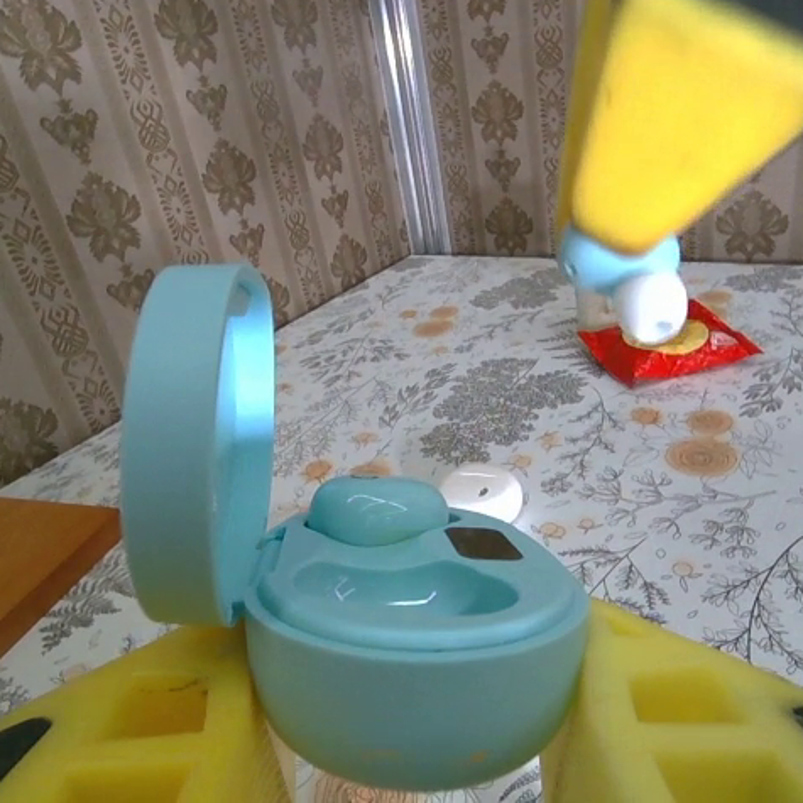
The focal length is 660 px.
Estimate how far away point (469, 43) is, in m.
0.758
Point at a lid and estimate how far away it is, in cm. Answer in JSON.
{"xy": [196, 430], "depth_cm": 5.5}
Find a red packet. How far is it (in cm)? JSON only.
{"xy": [704, 345], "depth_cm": 46.8}
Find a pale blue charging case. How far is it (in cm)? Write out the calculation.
Position in the image: (415, 633)
Edges: (128, 372), (529, 757)
Size in pixels = √((529 − 128)² + (757 − 372)²) = 556 px
Real size ≈ 5.2 cm
Distance from the camera = focal length × real size ÷ size in pixels = 660 × 5.2 ÷ 556 = 6.2 cm
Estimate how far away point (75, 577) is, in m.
0.378
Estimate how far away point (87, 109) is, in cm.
52.8
